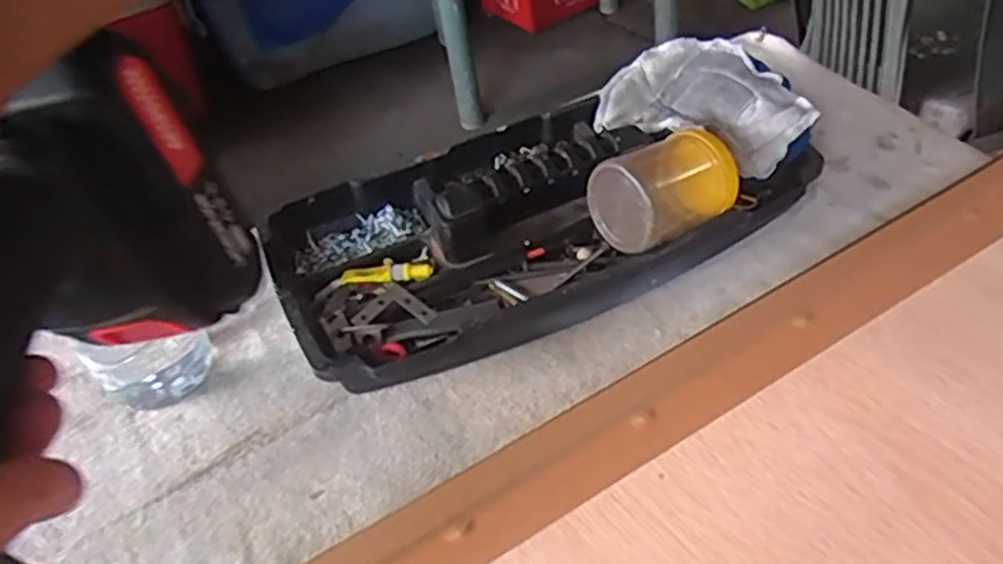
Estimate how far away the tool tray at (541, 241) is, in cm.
51.7
